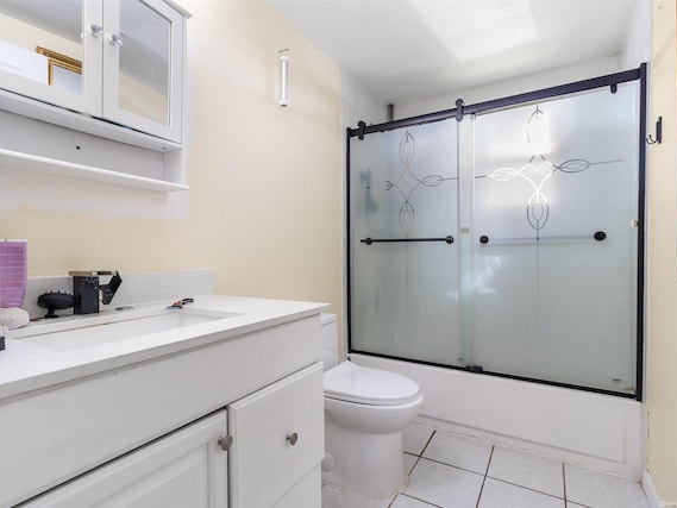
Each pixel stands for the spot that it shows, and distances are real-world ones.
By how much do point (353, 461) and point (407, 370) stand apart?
797 mm

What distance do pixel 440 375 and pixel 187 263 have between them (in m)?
1.58

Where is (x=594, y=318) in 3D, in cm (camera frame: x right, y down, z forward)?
(125, 31, 187)

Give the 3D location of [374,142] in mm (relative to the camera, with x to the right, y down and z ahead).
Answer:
(241, -767, 2556)

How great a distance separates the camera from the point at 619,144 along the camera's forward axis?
1.83 meters

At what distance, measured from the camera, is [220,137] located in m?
1.60

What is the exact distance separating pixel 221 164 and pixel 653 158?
183cm

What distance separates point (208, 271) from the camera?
1514mm

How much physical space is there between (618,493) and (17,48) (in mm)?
2624

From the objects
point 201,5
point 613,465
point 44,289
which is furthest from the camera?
point 613,465

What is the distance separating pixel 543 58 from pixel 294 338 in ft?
8.11

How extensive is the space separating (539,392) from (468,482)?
0.62 m

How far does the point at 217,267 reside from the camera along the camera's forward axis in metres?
1.58

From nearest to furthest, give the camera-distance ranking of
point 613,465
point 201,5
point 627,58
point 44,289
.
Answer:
point 44,289
point 201,5
point 613,465
point 627,58

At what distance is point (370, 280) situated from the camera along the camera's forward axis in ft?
8.38

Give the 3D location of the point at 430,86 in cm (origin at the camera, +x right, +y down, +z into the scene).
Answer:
(68, -125, 280)

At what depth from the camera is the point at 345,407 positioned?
157 centimetres

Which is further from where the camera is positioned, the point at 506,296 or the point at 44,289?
the point at 506,296

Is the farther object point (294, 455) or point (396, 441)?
point (396, 441)

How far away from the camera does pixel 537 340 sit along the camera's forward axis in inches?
79.1

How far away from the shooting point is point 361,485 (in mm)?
1618

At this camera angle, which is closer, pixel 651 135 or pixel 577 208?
pixel 651 135

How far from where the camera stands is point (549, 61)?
246 centimetres
